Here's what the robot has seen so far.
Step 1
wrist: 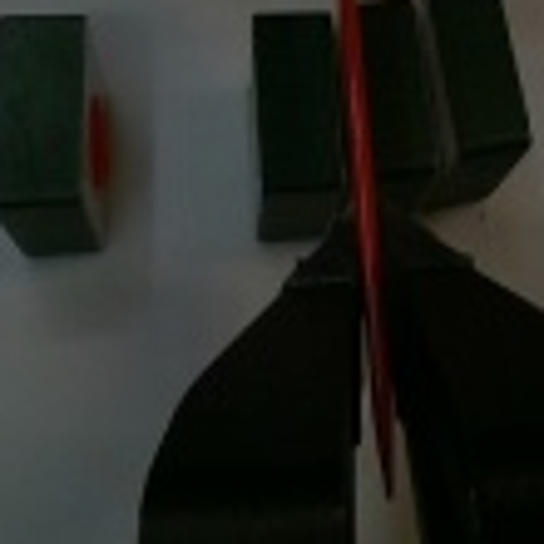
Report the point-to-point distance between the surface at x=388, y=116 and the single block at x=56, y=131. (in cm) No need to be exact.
7 cm

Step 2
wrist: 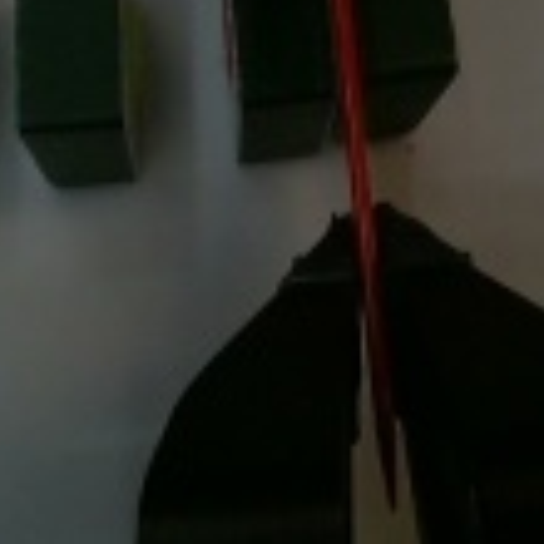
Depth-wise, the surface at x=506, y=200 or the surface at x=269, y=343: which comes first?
the surface at x=269, y=343

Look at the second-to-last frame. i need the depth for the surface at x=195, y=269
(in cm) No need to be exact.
20 cm

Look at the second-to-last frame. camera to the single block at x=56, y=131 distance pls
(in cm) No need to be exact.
17 cm

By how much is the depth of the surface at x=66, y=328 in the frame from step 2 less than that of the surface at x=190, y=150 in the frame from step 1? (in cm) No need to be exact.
4 cm

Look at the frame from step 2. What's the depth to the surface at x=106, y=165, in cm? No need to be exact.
16 cm

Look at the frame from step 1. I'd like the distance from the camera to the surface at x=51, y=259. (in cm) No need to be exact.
20 cm

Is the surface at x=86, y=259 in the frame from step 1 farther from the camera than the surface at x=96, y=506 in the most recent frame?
yes

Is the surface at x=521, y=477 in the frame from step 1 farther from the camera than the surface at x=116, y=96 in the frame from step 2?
no

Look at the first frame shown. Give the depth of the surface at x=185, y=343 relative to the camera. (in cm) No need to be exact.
20 cm

